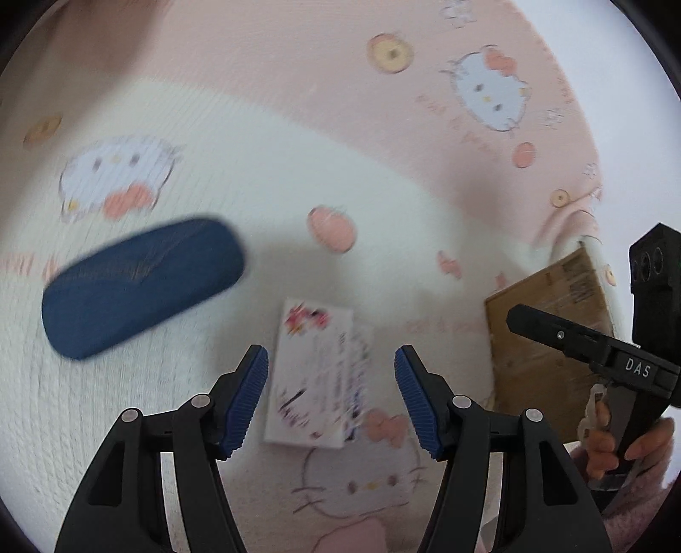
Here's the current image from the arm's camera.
* **the cartoon-cat blanket at [256, 170] camera depth:** 9.3 inches.
* **the cardboard box at [542, 379] or the white printed packet at [317, 374] farther away:** The cardboard box.
* **range to the point at [539, 229]:** 20.2 inches.
* **the point at [260, 234] observed depth:** 8.3 inches.
* **distance from camera to the dark blue case at [143, 285]:** 4.6 inches.
* **Distance (the cardboard box at [542, 379], the point at [539, 229]):** 18.2 inches.
* **closer one (the point at [284, 398], the point at [301, 238]):** The point at [284, 398].
